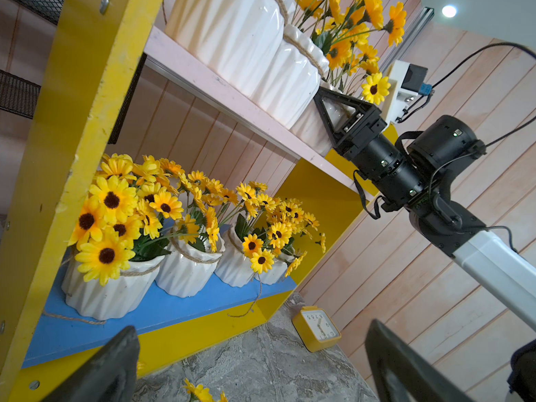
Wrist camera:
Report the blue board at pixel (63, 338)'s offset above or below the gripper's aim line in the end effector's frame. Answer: Down: 12.1 cm
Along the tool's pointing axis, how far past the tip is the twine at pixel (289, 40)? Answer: ~21.4 cm
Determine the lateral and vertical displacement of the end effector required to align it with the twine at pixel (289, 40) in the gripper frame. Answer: Right: 3.7 cm and up: 11.9 cm
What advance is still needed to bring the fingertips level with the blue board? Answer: ~7.9 cm
